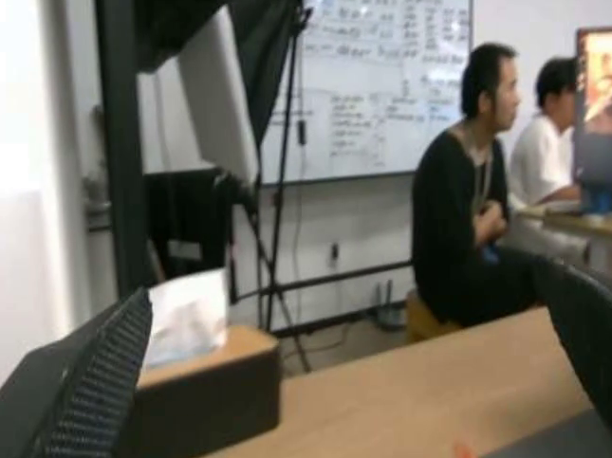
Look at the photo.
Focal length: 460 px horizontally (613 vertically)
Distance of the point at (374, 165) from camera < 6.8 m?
yes

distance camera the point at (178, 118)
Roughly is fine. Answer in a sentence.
The photo places the point at (178, 118) at a depth of 2.5 m.

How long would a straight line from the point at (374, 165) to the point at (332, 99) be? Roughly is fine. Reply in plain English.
Straight-line distance, the point at (374, 165) to the point at (332, 99): 0.4 m.

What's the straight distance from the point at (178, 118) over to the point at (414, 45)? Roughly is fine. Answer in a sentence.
As the crow flies, the point at (178, 118) to the point at (414, 45) is 1.4 m.

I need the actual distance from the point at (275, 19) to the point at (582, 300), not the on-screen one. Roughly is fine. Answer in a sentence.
The actual distance between the point at (275, 19) and the point at (582, 300) is close to 1.3 m.

